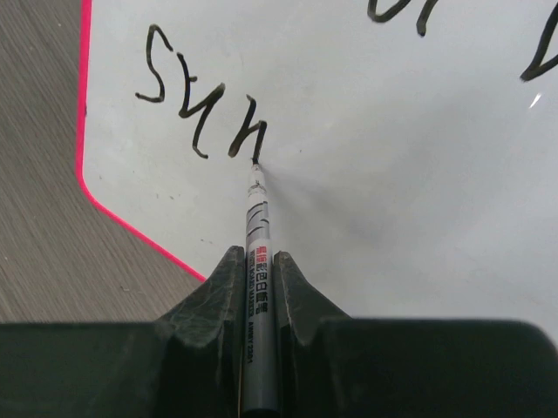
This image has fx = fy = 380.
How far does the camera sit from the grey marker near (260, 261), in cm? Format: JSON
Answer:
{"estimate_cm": 13.4}
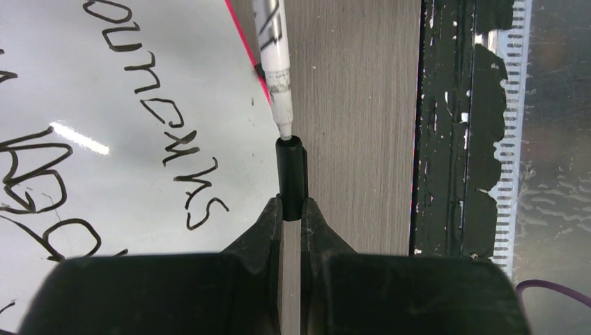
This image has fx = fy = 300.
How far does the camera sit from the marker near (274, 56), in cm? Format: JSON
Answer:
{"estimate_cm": 10.0}
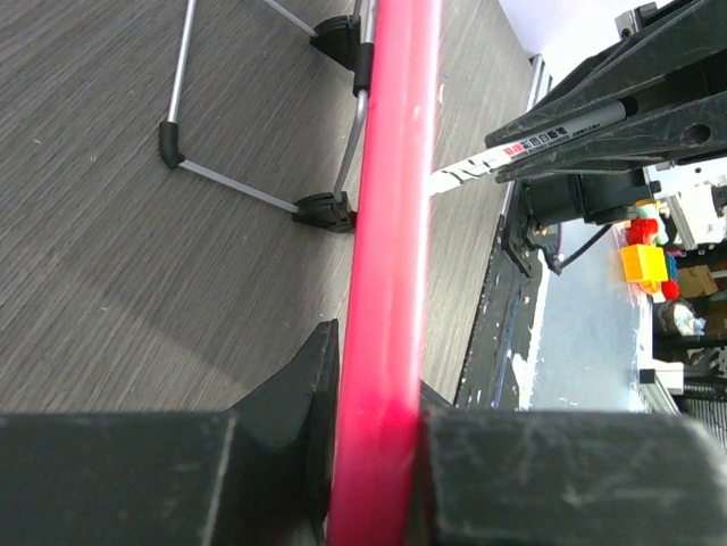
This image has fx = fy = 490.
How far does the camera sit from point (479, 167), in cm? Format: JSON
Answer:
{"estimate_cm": 22.6}
